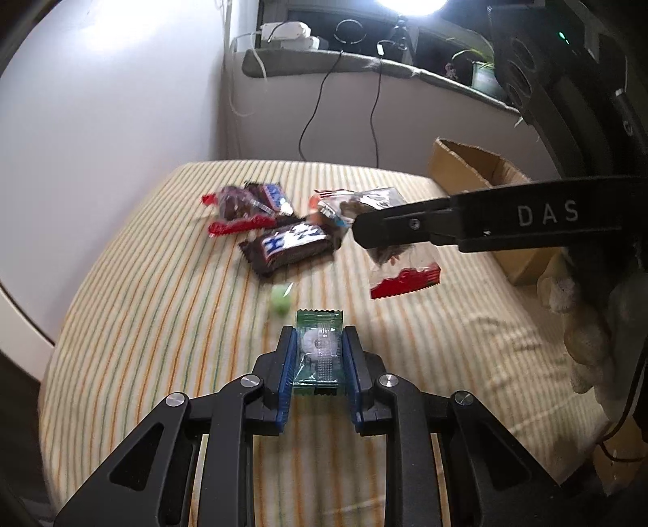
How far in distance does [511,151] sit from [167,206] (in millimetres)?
921

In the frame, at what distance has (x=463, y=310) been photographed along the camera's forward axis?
0.573 feet

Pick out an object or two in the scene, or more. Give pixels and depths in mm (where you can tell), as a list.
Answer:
- green clear-wrapped candy (318,353)
- open cardboard box (478,170)
- ledge (365,65): 442 mm
- small green sweet (280,302): 165 mm
- striped cloth (162,324): 141 mm

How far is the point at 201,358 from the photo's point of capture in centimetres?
13.1

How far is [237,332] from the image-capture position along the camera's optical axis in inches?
5.79

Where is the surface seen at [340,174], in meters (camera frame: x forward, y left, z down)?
(0.314, -0.028, -0.126)

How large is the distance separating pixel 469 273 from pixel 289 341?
7.49 inches

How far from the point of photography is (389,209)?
0.114 metres

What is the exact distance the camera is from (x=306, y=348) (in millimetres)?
111

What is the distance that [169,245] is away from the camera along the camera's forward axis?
0.194 m

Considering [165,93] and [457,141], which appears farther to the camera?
[457,141]

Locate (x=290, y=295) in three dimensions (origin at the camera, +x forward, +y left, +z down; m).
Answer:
(0.172, 0.020, 0.018)

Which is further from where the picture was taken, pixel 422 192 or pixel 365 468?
pixel 422 192

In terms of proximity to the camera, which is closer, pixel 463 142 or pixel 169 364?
pixel 169 364

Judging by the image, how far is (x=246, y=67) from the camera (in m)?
0.434

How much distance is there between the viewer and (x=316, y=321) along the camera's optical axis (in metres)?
0.125

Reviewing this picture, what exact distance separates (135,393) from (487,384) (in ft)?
0.744

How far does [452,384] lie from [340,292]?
4.02 inches
